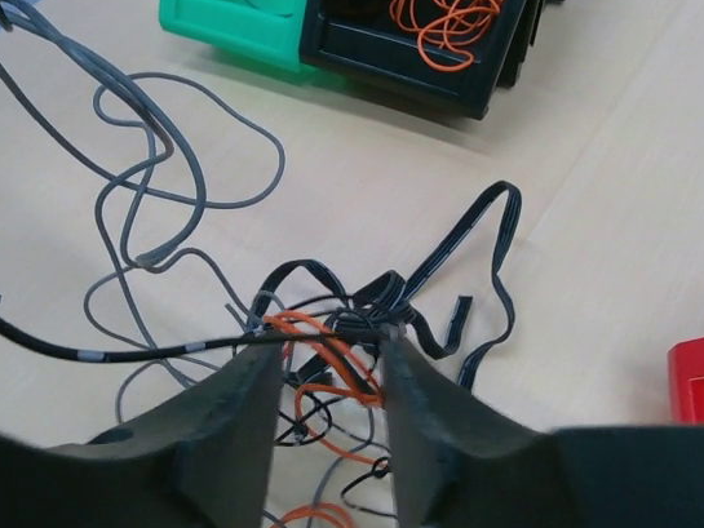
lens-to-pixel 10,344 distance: 28 cm.
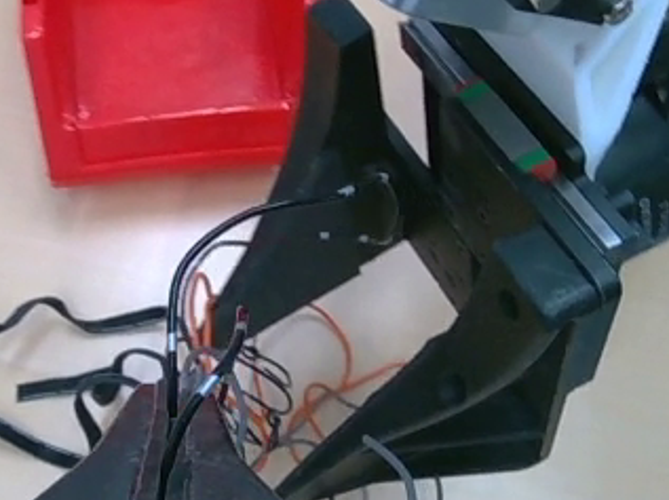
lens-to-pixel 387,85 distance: 42 cm.
